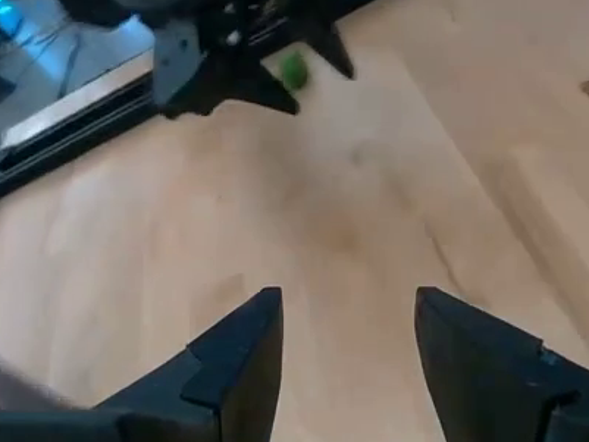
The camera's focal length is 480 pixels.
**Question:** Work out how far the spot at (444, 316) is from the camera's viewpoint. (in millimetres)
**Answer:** Maybe 88 mm.

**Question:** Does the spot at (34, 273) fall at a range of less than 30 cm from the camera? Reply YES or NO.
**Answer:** NO

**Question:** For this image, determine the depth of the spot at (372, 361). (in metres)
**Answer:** It's roughly 0.28 m from the lens.

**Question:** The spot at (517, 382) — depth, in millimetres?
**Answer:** The spot at (517, 382) sits about 62 mm away.

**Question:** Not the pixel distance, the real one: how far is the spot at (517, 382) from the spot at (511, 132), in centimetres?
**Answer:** About 31 cm, straight-line.

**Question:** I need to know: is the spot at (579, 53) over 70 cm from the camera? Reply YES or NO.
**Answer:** NO

